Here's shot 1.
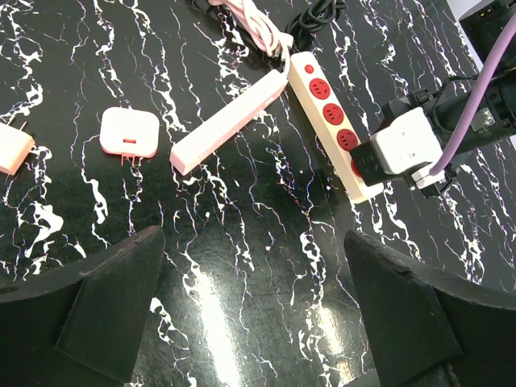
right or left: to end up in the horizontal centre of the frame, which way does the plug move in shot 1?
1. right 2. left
1
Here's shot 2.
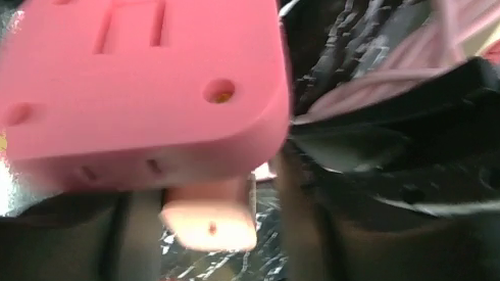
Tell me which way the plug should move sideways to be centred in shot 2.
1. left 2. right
2
